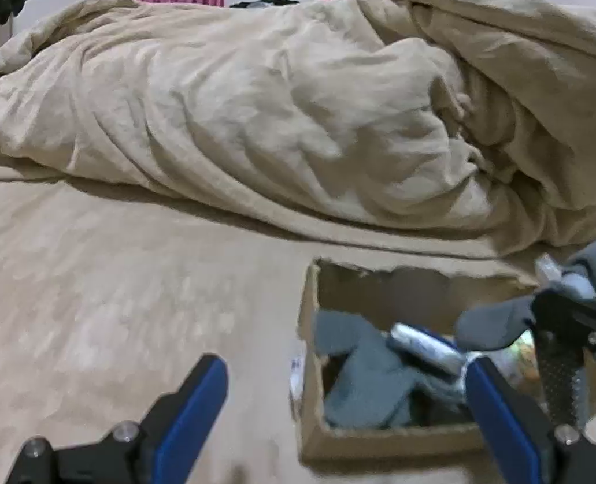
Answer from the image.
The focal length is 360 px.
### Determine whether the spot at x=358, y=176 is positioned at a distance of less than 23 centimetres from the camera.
No.

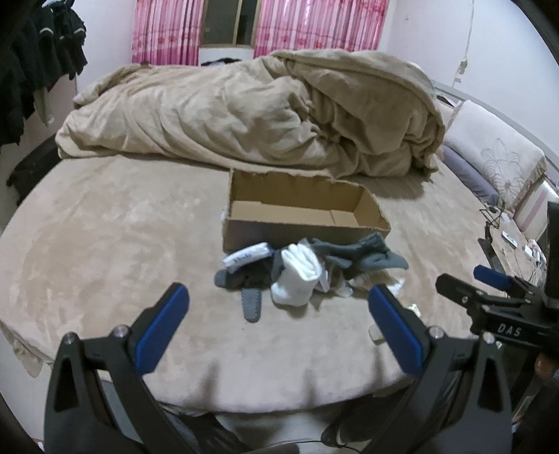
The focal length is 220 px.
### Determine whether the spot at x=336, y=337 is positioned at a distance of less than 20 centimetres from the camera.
No.

